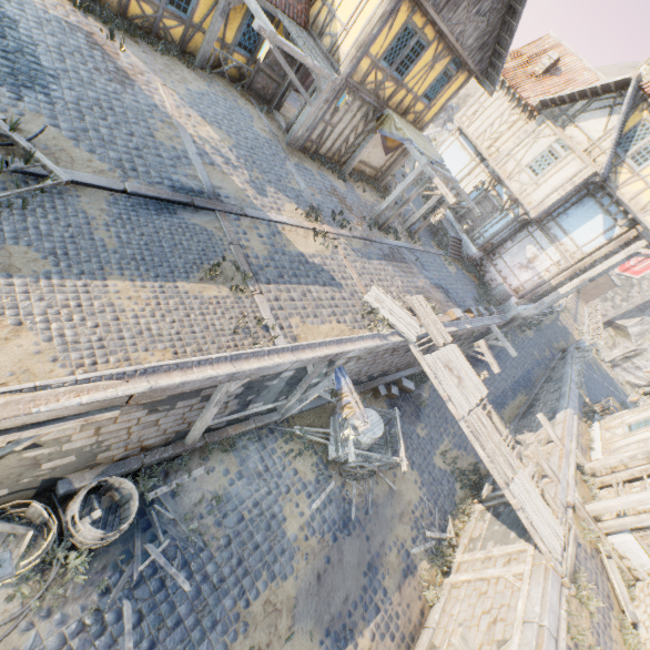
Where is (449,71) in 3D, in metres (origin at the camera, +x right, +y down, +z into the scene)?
(4.92, -9.96, 13.89)

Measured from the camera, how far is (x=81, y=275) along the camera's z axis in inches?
225

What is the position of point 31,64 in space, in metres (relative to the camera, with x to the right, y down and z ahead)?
(-6.16, -5.47, 7.57)

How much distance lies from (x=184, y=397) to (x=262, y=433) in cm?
380

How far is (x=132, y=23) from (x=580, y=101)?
18.6 metres

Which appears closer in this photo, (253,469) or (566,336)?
(253,469)

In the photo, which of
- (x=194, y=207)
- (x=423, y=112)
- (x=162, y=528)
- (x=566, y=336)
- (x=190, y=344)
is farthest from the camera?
(x=566, y=336)

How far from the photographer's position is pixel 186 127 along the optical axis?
393 inches

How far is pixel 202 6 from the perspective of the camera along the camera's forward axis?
1130cm

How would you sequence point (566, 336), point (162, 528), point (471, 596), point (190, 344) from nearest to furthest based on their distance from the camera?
point (190, 344)
point (162, 528)
point (471, 596)
point (566, 336)

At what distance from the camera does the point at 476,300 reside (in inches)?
704

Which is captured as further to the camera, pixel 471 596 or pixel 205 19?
pixel 205 19

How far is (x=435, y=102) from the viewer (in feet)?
49.1

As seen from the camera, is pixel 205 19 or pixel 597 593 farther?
pixel 205 19

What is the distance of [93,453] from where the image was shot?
6.38 m

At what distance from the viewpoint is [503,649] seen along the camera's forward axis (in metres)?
7.73

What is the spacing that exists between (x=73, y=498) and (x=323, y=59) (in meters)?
14.1

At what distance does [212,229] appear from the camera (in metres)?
8.32

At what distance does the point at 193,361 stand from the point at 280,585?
584cm

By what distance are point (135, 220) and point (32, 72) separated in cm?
397

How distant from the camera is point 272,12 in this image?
473 inches

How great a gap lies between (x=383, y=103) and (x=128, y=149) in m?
9.98

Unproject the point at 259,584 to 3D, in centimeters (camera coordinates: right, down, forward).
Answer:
(-145, 571, 785)
